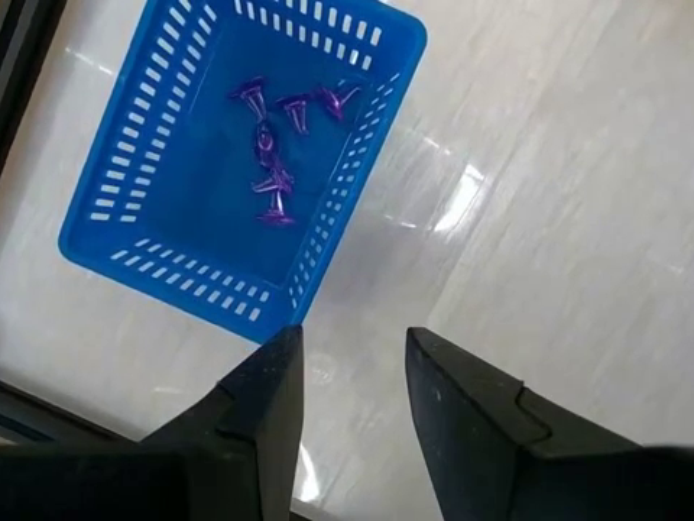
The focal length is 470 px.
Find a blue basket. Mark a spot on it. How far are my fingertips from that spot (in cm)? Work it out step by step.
Where the fingertips would meet: at (357, 347), depth ~ 11.0 cm
Blue basket: at (245, 152), depth ~ 24.9 cm
Ahead = object depth - fingertip depth = 24.9 - 11.0 = 13.9 cm
Right of the fingertips ~ -4.7 cm
Down from the fingertips ~ -7.9 cm
Total distance = sqrt(ahead**2 + right**2 + down**2) = sqrt(13.9**2 + (-4.7)**2 + (-7.9)**2) = 16.7 cm
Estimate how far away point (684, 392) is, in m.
0.264
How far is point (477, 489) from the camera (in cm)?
7.0
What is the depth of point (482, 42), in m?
0.245
